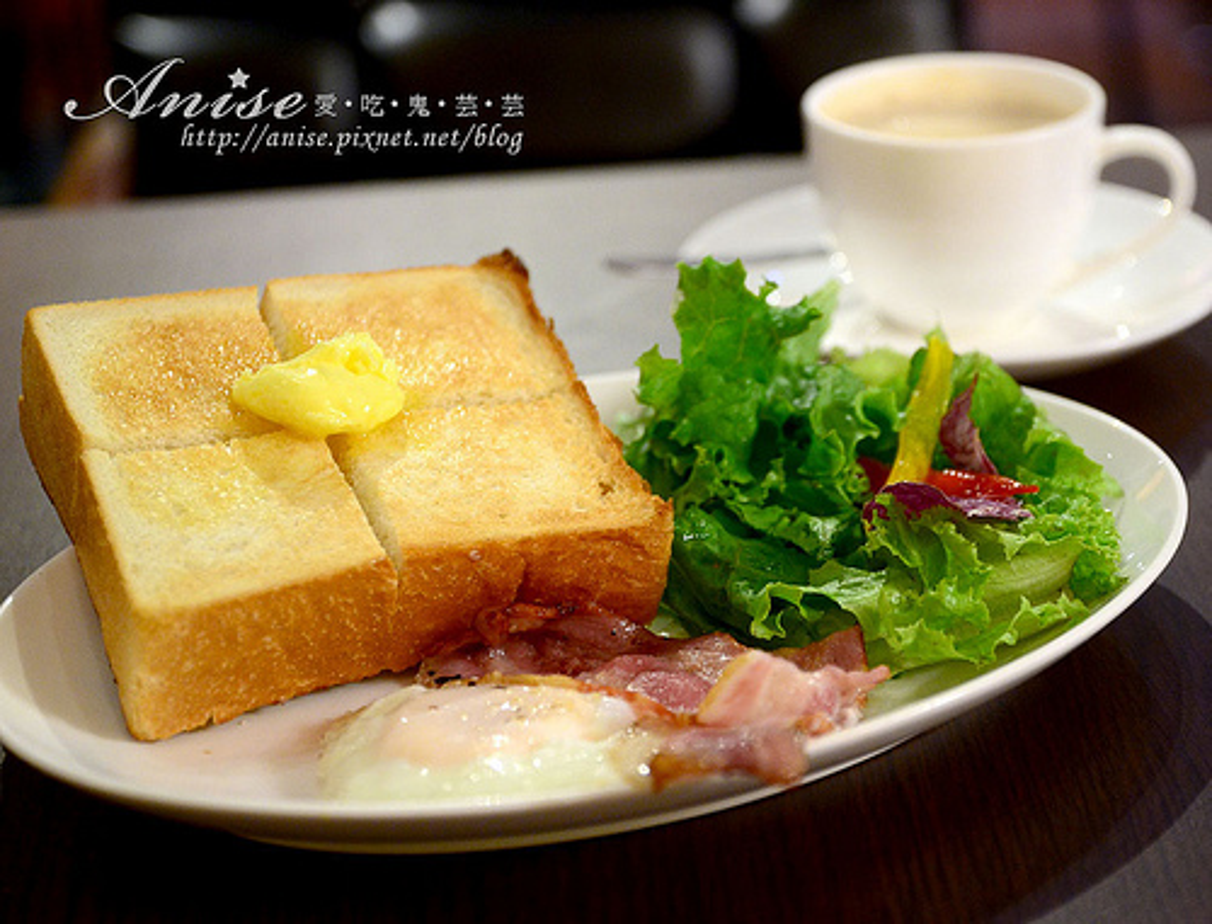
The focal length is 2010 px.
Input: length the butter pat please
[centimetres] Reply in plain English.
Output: close to 3.7 centimeters
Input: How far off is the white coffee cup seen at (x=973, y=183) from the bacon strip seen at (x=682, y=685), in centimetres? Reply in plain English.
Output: Somewhere around 21.1 centimeters.
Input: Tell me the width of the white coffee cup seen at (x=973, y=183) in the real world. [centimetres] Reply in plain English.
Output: Maybe 8.1 centimeters.
